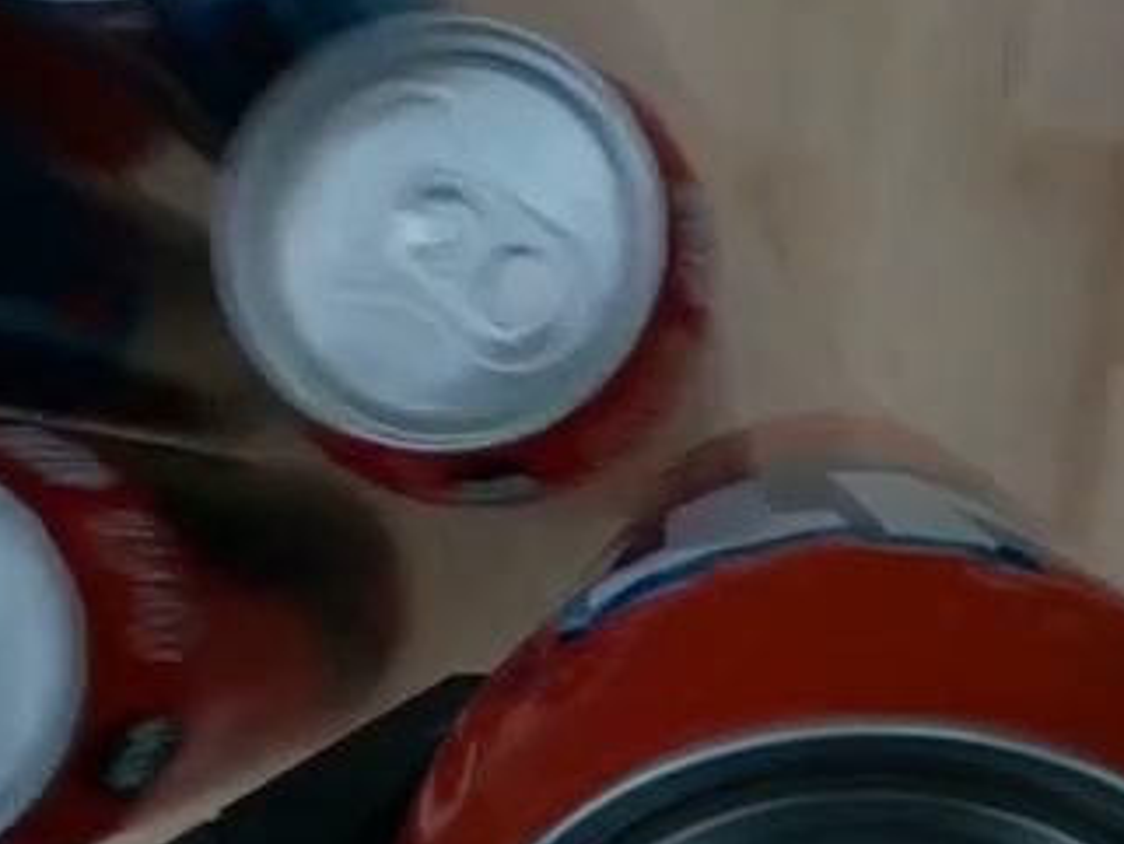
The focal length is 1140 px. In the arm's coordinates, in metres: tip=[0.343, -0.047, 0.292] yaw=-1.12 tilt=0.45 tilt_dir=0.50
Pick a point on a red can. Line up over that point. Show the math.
Red can: at (873, 821)
Where the gripper would land: (826, 739)
Error right in the picture ≈ 0.000 m
Error up in the picture ≈ -0.001 m
Picture right, in the arm's axes = (cos(yaw), sin(yaw)) = (cos(-1.12), sin(-1.12)) = (0.436, -0.900)
Picture up, in the arm's axes = (-sin(yaw), cos(yaw)) = (0.900, 0.436)
Move = error right × picture right + error up × picture up = 0.000 × (0.436, -0.900) + (-0.001) × (0.900, 0.436) = (-0.001, 0.000) m
Goal = tip + move = (0.343, -0.047) + (-0.001, 0.000) = (0.342, -0.047) m
Distance to move = √((-0.001)² + 0.000²) = 0.001 m
Lined up before the move (within 0.02 m)? 0.001 < 0.02, so yes
